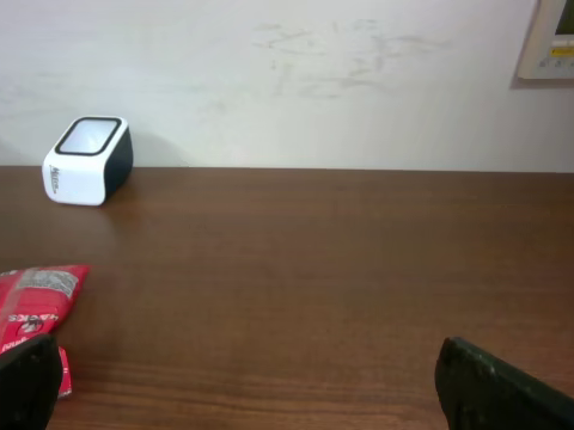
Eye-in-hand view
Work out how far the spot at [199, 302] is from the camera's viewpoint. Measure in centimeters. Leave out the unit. 34.8
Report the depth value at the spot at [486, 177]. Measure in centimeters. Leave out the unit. 61.9
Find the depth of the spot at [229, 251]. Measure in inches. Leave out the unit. 16.6
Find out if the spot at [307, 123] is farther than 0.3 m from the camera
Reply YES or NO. YES
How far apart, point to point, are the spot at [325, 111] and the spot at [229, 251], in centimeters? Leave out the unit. 28.0
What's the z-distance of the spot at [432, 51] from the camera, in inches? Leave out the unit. 21.5
